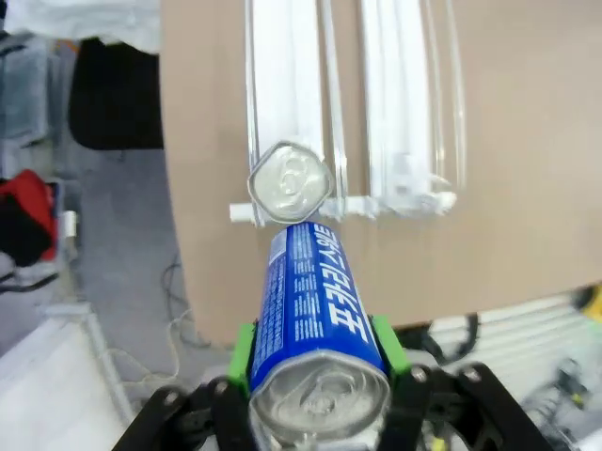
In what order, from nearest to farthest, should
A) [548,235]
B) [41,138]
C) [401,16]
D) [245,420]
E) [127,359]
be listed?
[245,420] → [401,16] → [548,235] → [41,138] → [127,359]

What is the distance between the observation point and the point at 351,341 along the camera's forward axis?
10.9 cm

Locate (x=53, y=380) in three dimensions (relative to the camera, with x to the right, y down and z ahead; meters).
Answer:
(-1.026, 0.552, 1.018)

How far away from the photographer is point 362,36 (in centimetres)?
30.7

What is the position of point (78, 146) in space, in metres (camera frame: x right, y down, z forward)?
(-0.948, -0.402, 1.146)

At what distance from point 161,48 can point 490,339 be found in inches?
27.57

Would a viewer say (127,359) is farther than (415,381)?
Yes

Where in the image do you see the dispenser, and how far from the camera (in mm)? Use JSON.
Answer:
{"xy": [405, 102], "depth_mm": 326}

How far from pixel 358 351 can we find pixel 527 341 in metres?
0.67

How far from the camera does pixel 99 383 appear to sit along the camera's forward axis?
1.32 meters

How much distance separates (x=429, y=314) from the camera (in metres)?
0.40

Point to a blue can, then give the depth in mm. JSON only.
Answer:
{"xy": [316, 300], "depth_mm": 128}

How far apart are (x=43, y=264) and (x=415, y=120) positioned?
1468 mm

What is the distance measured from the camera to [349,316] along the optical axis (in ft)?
0.40

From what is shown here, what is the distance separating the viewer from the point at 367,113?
330 mm

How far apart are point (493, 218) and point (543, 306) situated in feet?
1.17

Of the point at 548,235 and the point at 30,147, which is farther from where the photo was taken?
the point at 30,147

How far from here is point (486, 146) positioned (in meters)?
0.35

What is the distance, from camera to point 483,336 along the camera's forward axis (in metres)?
0.57
